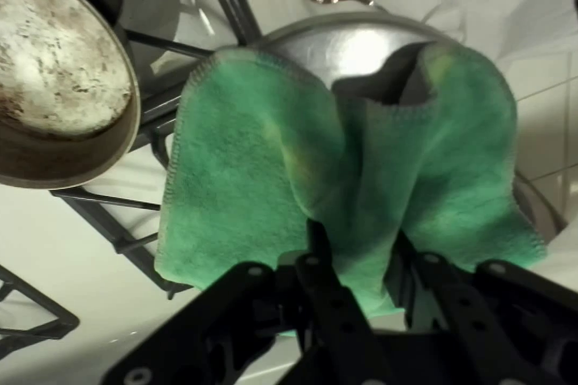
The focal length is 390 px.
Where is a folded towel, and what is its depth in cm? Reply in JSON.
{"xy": [236, 176], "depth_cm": 15.2}
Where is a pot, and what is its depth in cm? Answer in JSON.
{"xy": [38, 160], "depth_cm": 32.4}
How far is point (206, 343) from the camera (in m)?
0.092
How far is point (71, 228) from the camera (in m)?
0.460
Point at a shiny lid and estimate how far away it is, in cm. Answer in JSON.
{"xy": [311, 51], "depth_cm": 14.0}
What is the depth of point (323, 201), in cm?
14.4
